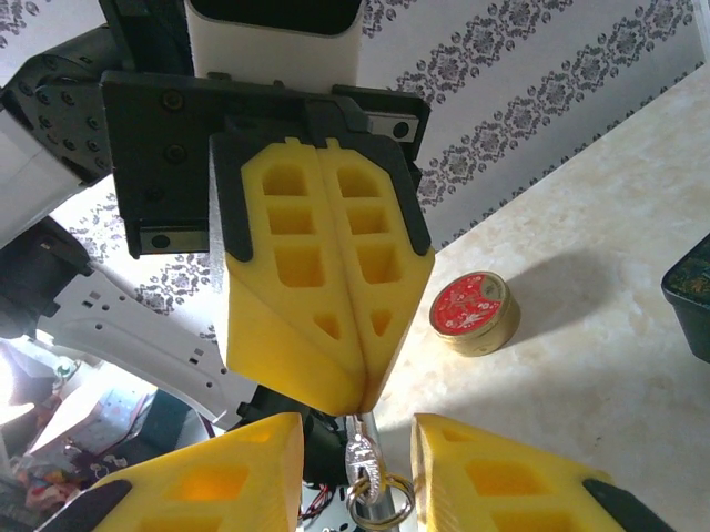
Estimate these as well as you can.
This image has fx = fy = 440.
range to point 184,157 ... 13 centimetres
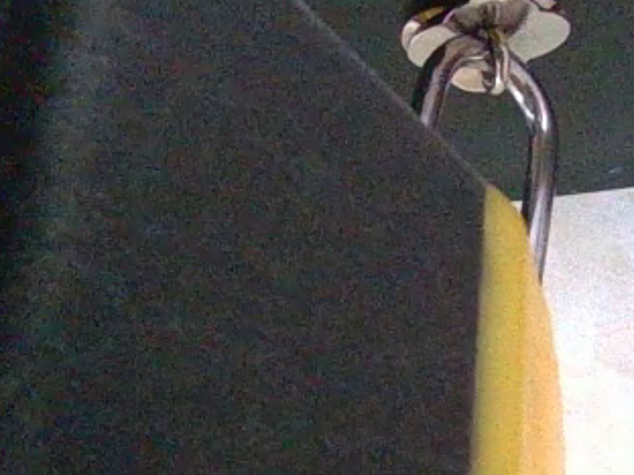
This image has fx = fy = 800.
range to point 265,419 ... 4 centimetres
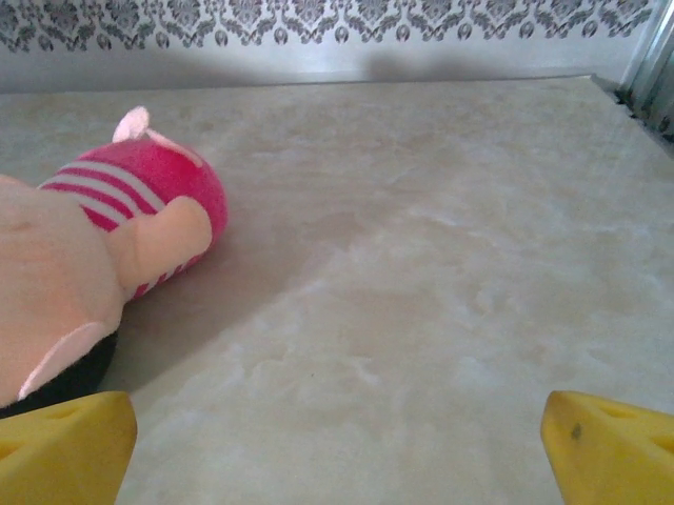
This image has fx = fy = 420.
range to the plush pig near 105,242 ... 17 centimetres
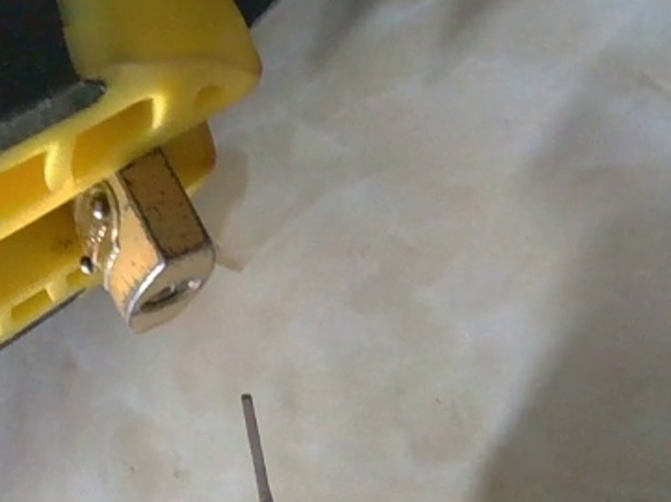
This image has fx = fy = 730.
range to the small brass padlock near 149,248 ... 9 centimetres
